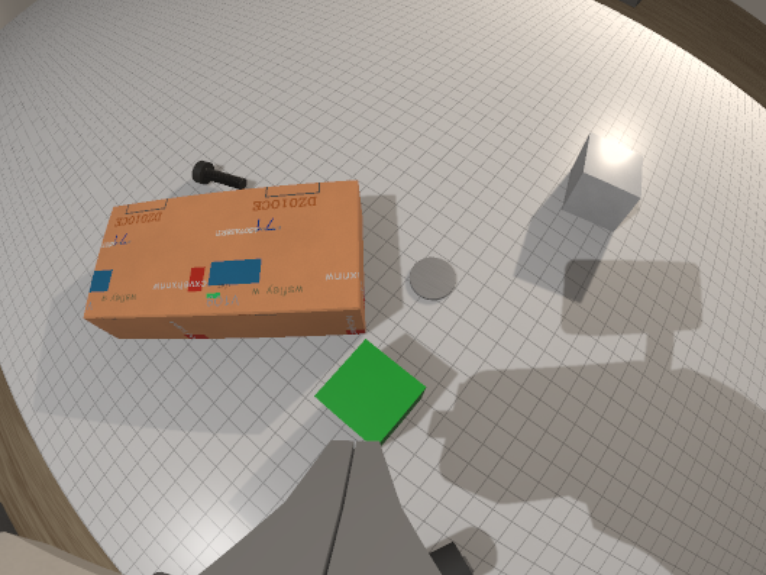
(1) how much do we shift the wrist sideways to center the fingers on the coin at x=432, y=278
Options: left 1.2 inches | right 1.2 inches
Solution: right 1.2 inches
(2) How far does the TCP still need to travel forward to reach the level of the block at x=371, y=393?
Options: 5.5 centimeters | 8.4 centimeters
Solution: 5.5 centimeters
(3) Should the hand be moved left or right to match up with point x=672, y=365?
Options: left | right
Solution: right
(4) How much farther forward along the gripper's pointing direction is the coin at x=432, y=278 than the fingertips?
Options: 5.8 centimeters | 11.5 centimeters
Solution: 11.5 centimeters
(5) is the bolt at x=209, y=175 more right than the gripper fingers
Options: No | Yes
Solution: No
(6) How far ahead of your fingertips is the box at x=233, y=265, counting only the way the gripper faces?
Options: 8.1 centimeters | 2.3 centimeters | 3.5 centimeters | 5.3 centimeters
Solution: 8.1 centimeters
